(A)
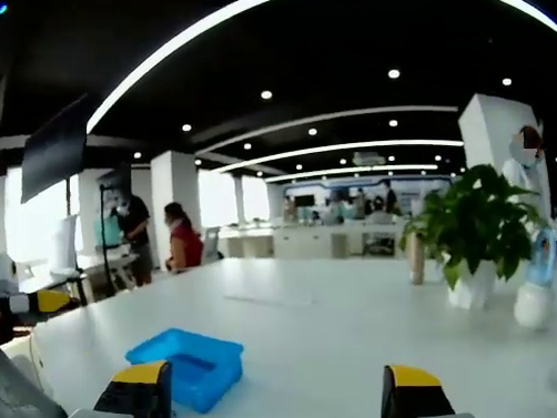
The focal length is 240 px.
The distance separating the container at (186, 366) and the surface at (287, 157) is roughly 5.07 metres.
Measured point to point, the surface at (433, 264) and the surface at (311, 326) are 0.68 metres apart.
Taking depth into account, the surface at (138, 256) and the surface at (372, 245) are 4.34 metres apart.
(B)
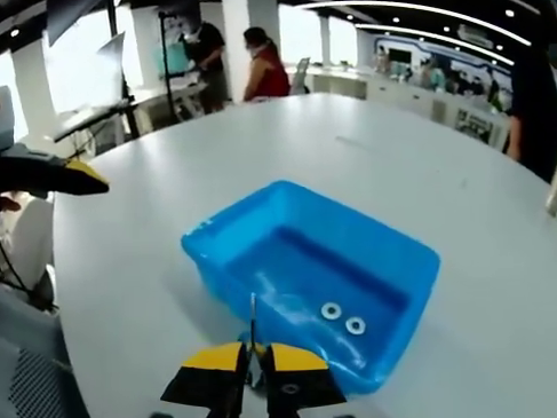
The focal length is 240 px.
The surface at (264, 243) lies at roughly 0.24 metres from the camera.
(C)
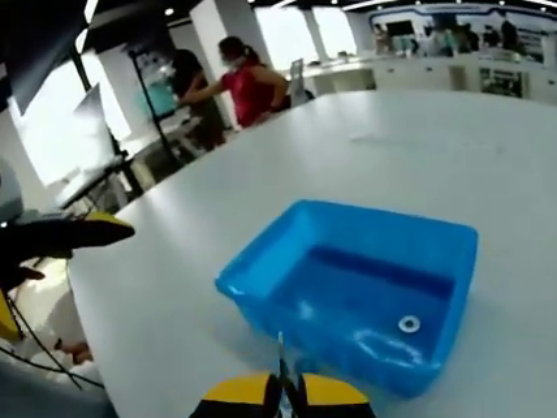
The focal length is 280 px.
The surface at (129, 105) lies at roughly 3.66 metres from the camera.
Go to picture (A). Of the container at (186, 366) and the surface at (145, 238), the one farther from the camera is the surface at (145, 238).
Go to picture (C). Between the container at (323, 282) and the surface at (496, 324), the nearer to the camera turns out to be the surface at (496, 324).
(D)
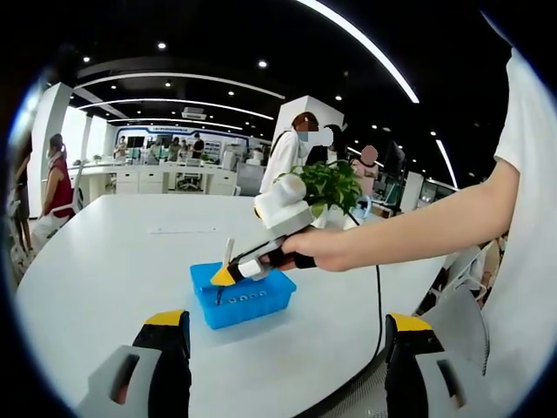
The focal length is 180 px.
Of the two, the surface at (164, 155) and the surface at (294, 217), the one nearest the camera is the surface at (294, 217).
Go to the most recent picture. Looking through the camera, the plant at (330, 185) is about 0.75 metres away.
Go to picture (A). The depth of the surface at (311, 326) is 0.46 metres.
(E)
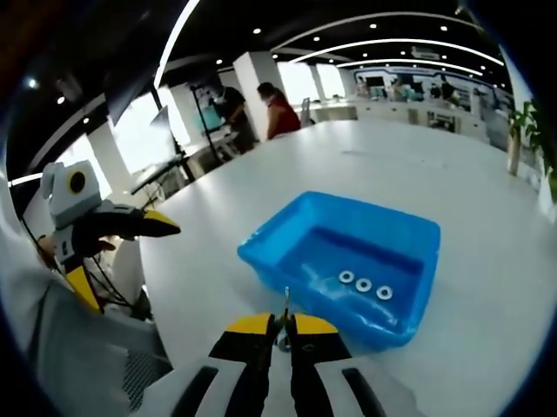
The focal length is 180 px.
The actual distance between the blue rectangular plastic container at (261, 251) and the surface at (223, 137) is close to 2.26 metres.
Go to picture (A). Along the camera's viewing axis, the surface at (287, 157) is 5.16 metres out.
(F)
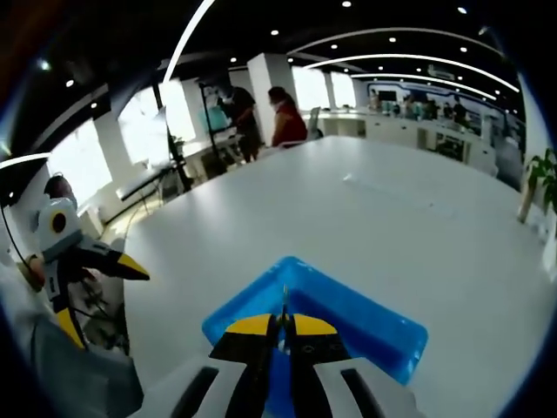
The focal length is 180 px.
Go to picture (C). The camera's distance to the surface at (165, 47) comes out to 1.52 metres.
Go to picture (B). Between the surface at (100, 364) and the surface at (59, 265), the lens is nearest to the surface at (100, 364).
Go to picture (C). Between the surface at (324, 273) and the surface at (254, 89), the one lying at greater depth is the surface at (254, 89).
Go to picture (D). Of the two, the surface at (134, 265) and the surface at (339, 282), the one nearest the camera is the surface at (134, 265).
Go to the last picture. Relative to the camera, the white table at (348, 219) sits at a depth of 0.33 metres.
